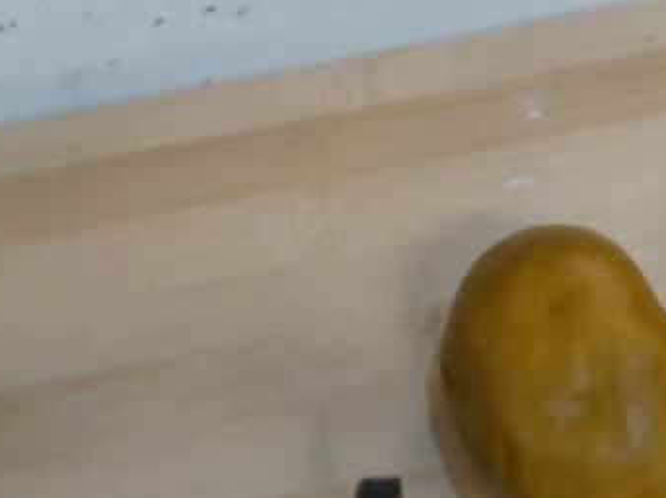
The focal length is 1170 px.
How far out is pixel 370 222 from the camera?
36.5 cm

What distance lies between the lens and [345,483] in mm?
330

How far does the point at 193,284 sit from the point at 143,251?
2.0 centimetres

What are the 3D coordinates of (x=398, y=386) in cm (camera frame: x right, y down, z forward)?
(1.9, 4.0, 34.0)

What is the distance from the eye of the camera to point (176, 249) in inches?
14.53

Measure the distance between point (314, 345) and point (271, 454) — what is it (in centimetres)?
3.5

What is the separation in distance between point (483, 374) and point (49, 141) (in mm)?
176

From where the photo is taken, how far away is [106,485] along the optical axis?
0.339 m

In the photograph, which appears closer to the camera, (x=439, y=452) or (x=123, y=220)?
(x=439, y=452)

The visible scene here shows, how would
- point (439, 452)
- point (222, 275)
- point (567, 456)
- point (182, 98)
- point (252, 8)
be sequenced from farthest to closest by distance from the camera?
1. point (252, 8)
2. point (182, 98)
3. point (222, 275)
4. point (439, 452)
5. point (567, 456)

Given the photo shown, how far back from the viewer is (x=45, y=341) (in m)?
0.361

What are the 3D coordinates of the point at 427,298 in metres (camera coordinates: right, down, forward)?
(0.028, 0.015, 0.351)

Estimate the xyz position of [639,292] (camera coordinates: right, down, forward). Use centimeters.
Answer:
(7.7, 1.1, 29.1)

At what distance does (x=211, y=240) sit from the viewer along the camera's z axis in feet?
1.212

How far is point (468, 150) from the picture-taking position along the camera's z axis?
37.3cm

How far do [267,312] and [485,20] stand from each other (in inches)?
5.40

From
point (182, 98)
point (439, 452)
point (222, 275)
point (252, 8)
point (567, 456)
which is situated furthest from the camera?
point (252, 8)

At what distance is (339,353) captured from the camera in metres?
0.347

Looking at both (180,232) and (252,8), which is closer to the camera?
(180,232)

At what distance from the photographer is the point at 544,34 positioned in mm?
388

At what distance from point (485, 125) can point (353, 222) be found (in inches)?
2.12

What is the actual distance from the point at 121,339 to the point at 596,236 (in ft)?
0.478

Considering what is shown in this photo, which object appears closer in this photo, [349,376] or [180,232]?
[349,376]
